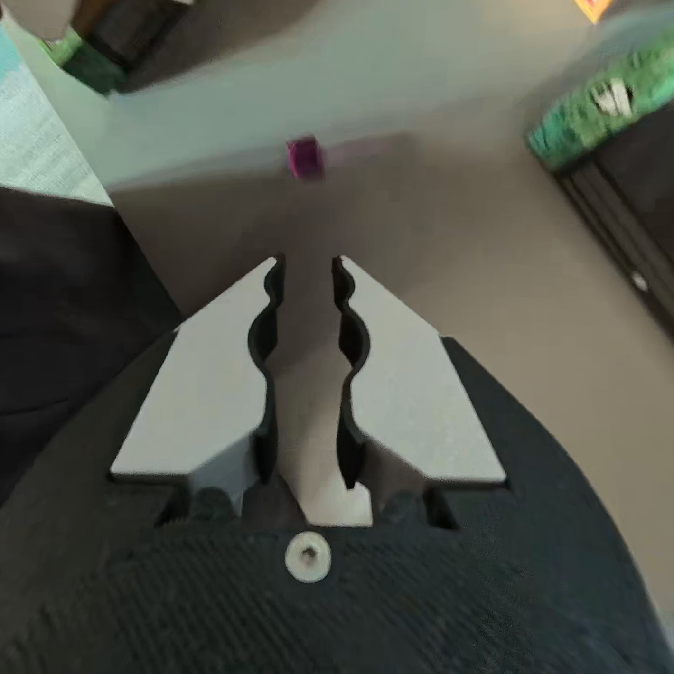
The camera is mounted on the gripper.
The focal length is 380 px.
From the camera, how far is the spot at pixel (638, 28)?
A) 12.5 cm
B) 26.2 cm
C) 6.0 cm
B

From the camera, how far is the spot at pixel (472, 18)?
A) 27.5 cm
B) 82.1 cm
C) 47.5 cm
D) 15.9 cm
A

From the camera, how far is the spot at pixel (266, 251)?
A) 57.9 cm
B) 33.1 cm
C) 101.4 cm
B

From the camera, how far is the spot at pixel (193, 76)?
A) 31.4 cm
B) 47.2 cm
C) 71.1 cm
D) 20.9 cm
A

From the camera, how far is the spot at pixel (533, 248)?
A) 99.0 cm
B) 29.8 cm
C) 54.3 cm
B

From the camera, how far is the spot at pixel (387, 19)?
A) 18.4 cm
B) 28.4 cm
B

